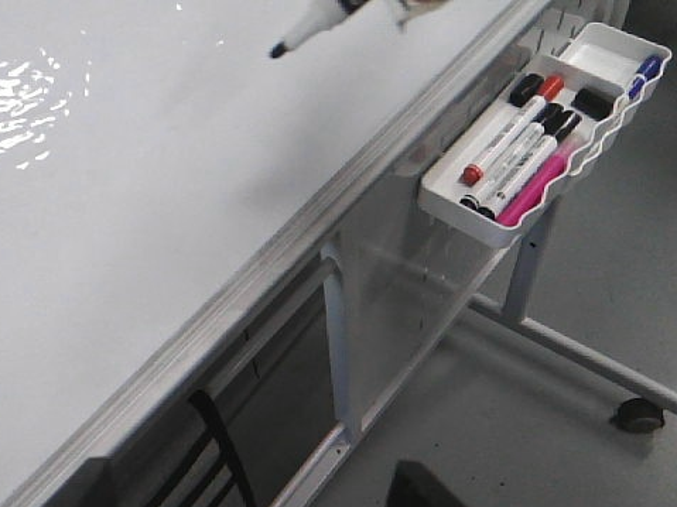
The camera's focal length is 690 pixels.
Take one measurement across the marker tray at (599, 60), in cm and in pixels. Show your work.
Physical span ≈ 10.2 cm
Edge pixels: (504, 90), (590, 171)
Apparent span = √((590 - 504)² + (171 - 90)²) = 118 px
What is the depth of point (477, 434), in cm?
115.2
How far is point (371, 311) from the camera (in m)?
0.60
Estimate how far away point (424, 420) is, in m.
1.18
